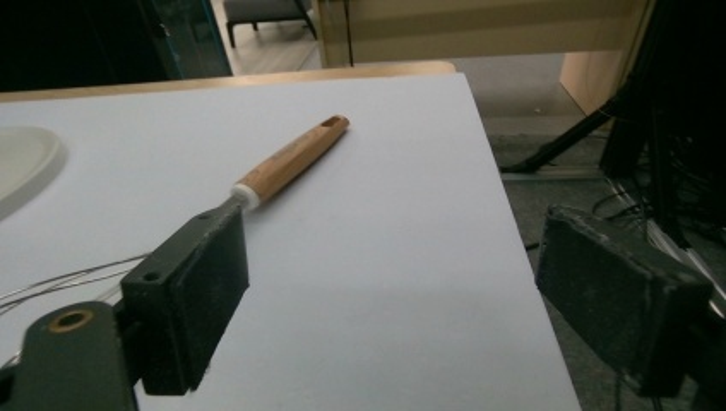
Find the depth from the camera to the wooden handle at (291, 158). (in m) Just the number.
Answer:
0.247
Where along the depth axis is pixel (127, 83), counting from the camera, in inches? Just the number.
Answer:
57.7
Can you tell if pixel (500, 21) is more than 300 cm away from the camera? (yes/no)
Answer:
no
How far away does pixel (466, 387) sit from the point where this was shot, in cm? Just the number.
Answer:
13.6
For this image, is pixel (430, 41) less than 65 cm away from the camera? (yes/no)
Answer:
no
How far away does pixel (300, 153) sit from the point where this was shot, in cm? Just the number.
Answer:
25.2
